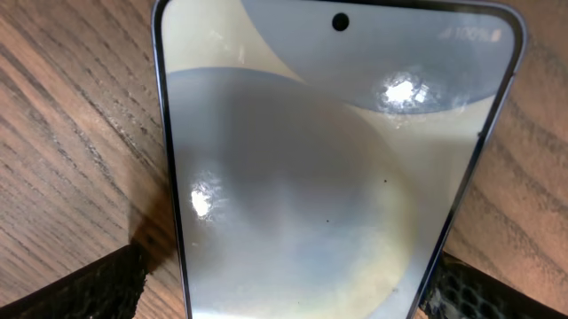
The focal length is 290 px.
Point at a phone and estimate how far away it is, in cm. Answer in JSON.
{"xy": [332, 97], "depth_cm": 7.1}
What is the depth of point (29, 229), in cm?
9.2
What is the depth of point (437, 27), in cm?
6.4
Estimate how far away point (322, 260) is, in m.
0.09
